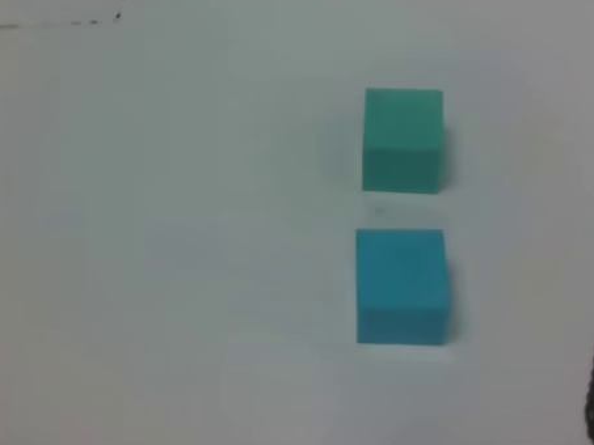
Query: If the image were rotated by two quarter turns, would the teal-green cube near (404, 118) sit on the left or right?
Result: Left
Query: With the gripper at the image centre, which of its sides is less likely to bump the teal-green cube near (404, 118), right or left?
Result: Left
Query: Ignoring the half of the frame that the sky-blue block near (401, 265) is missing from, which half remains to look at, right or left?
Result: Right
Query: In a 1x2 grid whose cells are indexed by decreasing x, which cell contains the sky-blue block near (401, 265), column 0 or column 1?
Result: Column 0
